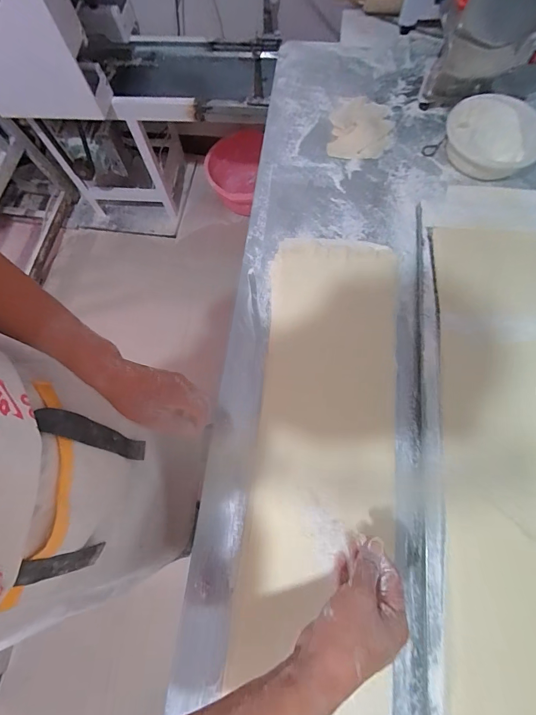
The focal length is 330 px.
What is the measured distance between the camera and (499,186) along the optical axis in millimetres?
692

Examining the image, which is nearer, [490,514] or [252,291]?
[490,514]

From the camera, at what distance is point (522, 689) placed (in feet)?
1.398

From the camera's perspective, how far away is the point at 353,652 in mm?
280

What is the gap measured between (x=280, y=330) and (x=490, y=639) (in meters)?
0.568

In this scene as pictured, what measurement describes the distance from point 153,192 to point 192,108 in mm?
511

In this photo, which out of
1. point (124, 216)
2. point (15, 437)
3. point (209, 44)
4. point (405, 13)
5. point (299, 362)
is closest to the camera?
point (15, 437)

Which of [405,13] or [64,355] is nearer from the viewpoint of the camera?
[64,355]

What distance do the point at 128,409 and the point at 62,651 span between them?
1693 mm

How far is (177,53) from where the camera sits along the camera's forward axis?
1.223 m

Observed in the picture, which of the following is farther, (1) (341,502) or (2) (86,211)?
(2) (86,211)

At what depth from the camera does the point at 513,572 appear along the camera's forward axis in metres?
0.462

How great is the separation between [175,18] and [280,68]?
25.65 inches

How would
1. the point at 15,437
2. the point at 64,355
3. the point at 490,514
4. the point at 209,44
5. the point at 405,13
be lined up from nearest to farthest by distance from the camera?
the point at 15,437, the point at 64,355, the point at 490,514, the point at 405,13, the point at 209,44

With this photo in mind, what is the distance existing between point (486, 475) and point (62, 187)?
205.0cm

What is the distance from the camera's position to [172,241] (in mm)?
1661

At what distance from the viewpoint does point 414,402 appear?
0.565 m

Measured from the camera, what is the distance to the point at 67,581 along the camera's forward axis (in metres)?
0.417

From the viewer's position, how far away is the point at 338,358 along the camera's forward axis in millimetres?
631

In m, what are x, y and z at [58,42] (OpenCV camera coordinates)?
(-0.554, -0.835, 0.881)

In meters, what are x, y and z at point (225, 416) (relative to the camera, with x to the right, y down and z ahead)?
(-0.088, 0.123, 0.689)

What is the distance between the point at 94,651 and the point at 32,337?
1.720 m

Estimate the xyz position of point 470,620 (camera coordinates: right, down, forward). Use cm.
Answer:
(28.8, 37.4, 46.1)
